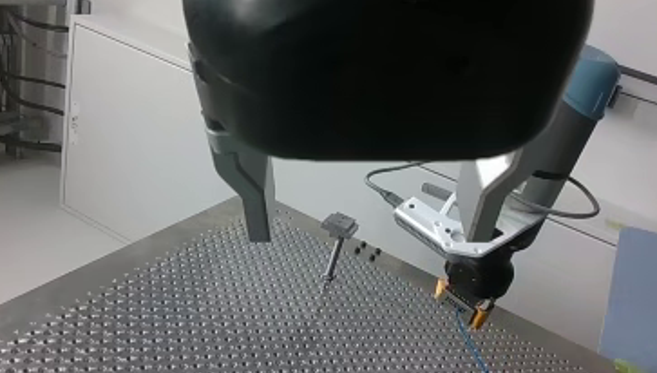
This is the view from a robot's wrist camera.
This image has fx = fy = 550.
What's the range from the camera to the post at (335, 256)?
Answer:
837 mm.
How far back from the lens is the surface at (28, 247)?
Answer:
1900 mm.
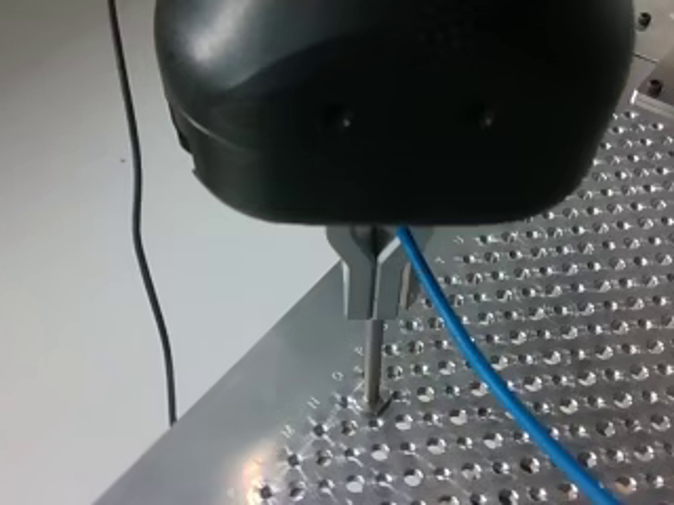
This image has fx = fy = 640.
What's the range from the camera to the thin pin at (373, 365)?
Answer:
297 mm.
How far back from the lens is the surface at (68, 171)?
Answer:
1430 mm.
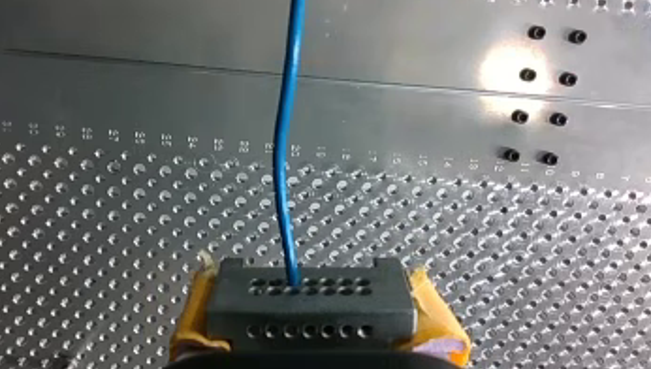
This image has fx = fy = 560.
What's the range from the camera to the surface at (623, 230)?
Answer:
470 mm.
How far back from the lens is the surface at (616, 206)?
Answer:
465 mm.
